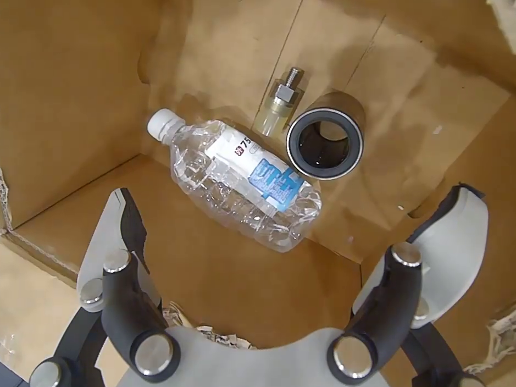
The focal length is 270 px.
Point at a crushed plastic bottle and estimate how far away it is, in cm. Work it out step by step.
Pixel: (243, 180)
Edge pixels: (148, 121), (308, 230)
Size in the image = √((308 − 148)² + (230 − 121)²) = 194 px
Actual size ≈ 18.5 cm
Depth = focal length × actual size ÷ size in the image = 270 × 18.5 ÷ 194 = 25.7 cm
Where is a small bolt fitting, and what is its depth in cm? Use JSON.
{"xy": [283, 97], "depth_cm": 22.6}
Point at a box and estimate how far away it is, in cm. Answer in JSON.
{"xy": [49, 87], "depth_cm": 17.0}
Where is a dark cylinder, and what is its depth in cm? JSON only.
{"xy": [326, 144], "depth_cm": 21.2}
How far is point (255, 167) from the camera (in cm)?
24.0
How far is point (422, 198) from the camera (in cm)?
24.5
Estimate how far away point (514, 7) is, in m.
0.067
